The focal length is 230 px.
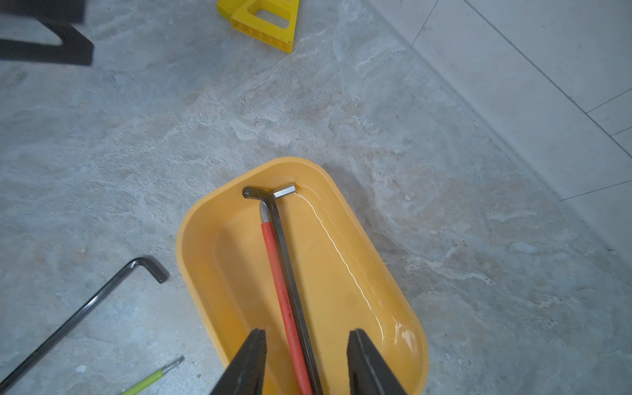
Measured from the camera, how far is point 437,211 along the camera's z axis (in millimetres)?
321

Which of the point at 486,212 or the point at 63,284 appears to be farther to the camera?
the point at 486,212

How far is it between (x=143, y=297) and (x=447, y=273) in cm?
37.1

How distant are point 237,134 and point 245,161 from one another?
0.132 ft

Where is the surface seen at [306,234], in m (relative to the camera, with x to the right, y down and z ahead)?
(-0.012, 0.044, 0.282)

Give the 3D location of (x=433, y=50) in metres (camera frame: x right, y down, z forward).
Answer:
(0.175, -0.205, 0.354)

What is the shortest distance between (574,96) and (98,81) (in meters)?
0.610

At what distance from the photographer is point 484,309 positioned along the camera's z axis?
290 mm

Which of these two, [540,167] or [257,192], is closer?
[257,192]

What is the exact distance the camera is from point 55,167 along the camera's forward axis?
0.895 ft

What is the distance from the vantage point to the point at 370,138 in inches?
13.44

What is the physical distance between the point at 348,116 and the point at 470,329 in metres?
0.309

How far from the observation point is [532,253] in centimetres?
32.2

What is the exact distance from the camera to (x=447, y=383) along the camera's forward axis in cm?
26.0

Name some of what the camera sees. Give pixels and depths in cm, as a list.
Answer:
- red-sleeved steel hex key (277, 276): 25.4 cm

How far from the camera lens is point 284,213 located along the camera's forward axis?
0.286 metres

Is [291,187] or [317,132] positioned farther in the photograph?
[317,132]

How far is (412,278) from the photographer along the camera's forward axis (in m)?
0.289
